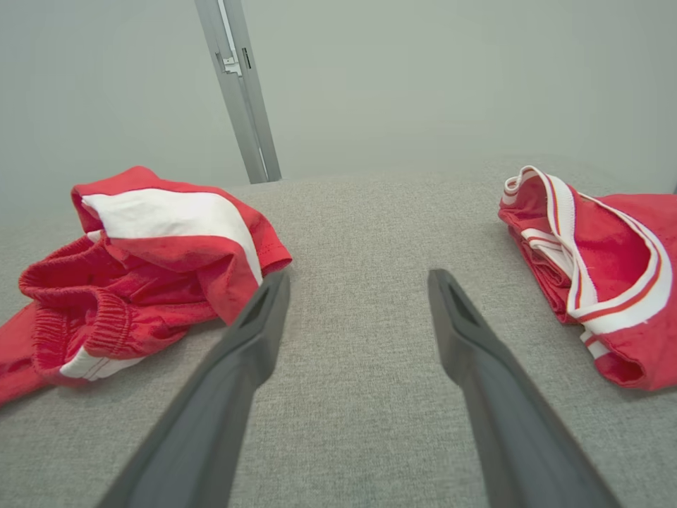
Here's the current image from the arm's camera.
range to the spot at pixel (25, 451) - 18 cm
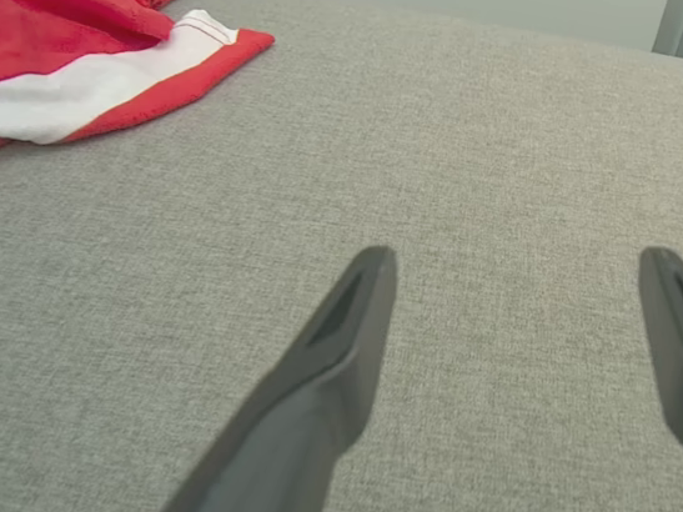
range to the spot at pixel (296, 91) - 33 cm
